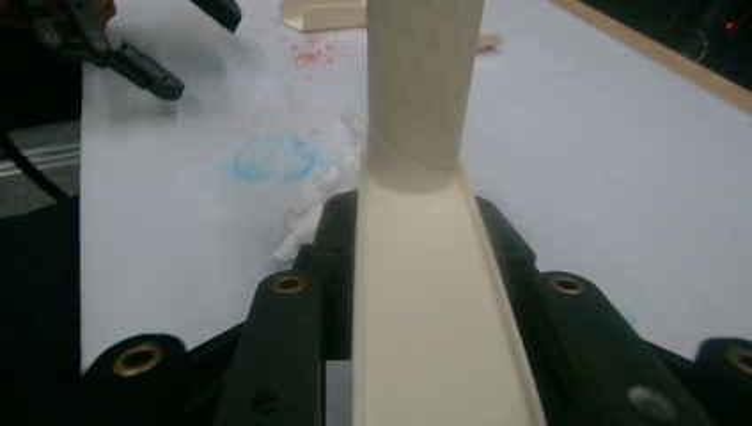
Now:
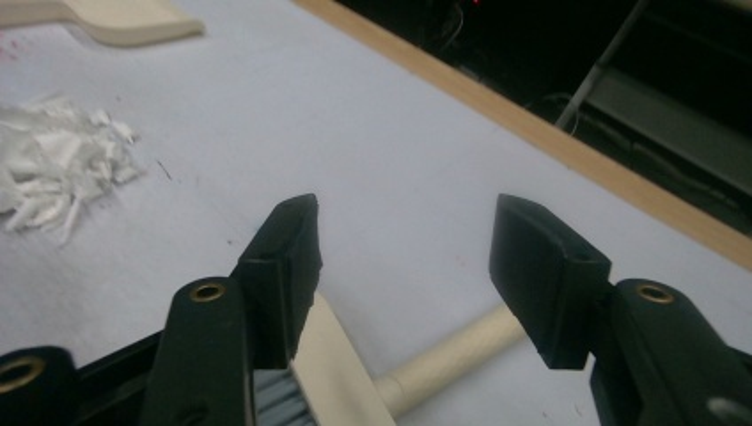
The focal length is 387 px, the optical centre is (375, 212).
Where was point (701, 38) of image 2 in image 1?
out of view
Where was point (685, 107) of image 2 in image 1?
out of view
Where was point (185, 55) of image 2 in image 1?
[482, 72]
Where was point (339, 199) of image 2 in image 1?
[722, 302]
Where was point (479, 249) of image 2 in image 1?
out of view
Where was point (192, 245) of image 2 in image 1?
hidden
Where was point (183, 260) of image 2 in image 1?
hidden
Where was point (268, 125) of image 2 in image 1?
[595, 171]
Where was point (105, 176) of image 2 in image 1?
hidden
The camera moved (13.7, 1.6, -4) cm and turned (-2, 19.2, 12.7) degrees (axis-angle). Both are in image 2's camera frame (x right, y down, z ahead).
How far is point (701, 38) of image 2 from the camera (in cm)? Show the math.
Match in image 1: out of view, so can't triangulate
Depth ≈ 119.4 cm
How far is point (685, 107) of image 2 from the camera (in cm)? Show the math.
Match in image 1: out of view, so can't triangulate
Depth ≈ 130.8 cm
